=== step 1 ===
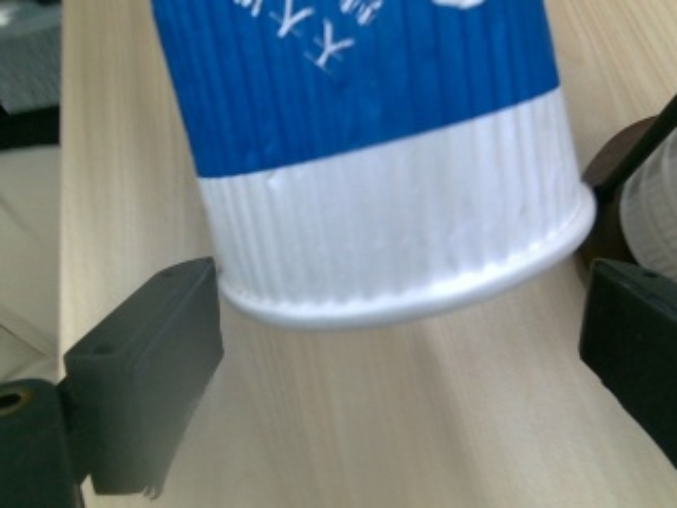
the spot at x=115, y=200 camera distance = 21.6 cm
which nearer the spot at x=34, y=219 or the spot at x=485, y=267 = the spot at x=485, y=267
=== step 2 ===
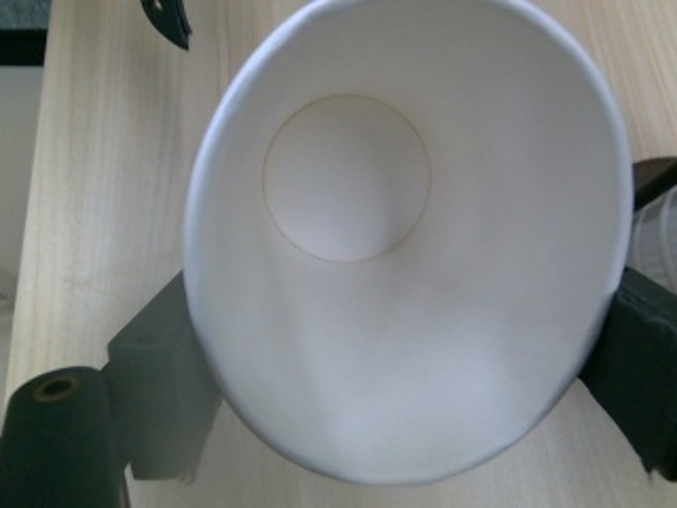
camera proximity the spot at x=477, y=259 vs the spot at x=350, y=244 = the spot at x=477, y=259
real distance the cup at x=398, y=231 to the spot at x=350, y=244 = 1.6 cm
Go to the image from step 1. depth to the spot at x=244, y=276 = 8.0 cm
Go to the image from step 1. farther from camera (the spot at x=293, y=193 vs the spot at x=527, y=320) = the spot at x=527, y=320
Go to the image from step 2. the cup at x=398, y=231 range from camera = 14.2 cm
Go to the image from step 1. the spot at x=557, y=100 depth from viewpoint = 7.0 cm
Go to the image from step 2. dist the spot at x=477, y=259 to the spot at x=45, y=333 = 16.4 cm
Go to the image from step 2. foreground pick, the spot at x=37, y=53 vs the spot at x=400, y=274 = the spot at x=400, y=274
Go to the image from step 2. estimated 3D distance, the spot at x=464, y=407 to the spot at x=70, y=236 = 17.3 cm
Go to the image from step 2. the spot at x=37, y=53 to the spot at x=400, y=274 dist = 43.8 cm
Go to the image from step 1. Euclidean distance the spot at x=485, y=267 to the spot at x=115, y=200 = 19.4 cm
